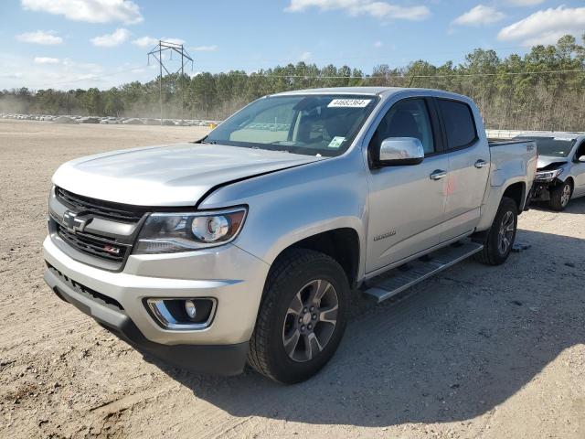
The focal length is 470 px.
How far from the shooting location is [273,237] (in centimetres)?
259

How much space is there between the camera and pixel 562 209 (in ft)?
31.6

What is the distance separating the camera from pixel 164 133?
4247cm

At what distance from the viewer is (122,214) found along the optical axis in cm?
256

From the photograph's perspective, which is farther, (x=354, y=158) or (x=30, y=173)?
(x=30, y=173)

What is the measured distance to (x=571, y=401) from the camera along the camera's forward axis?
3000 mm

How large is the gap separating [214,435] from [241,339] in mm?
560

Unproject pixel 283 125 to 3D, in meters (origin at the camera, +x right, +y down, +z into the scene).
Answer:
(-0.08, -0.81, 4.04)

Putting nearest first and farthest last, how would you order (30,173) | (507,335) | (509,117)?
1. (507,335)
2. (30,173)
3. (509,117)

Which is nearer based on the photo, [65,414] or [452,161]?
[65,414]

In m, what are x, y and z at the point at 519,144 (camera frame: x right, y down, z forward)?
(2.75, -0.91, 5.64)

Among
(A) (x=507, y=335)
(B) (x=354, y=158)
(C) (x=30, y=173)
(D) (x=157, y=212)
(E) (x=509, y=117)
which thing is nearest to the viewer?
(D) (x=157, y=212)

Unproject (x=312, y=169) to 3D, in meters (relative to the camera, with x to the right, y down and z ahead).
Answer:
(0.13, -0.32, 2.97)

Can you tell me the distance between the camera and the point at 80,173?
2.94 meters

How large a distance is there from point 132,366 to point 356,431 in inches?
62.9

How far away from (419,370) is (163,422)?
69.1 inches

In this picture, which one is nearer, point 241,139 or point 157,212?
point 157,212

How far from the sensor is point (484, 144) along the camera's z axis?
195 inches

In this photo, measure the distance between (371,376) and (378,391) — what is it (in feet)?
0.58

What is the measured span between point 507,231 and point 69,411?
5071 millimetres

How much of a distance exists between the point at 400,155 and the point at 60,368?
275 centimetres

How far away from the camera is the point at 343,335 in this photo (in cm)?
342

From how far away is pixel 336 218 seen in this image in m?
3.01
